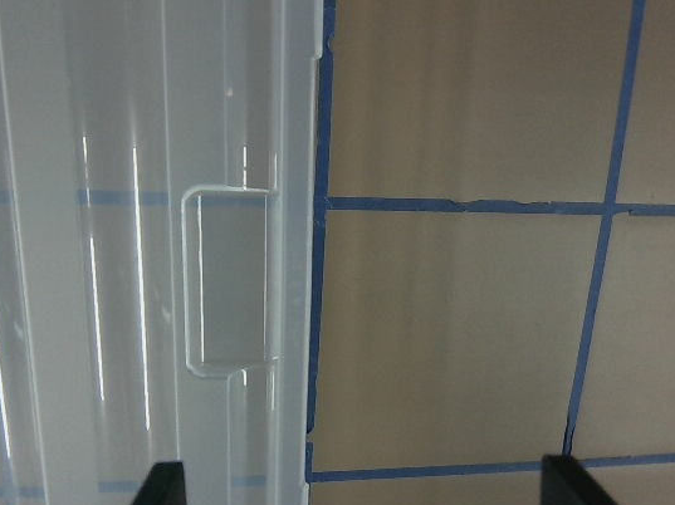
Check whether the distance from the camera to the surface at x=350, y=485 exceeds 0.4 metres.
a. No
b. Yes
b
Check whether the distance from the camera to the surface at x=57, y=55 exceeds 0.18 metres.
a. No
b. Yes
b
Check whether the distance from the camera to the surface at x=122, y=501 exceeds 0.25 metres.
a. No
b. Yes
b
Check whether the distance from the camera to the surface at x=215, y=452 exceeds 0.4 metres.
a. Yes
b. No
a
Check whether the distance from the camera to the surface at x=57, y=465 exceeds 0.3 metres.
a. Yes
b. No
a
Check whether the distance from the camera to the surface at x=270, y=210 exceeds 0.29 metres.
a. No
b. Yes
b
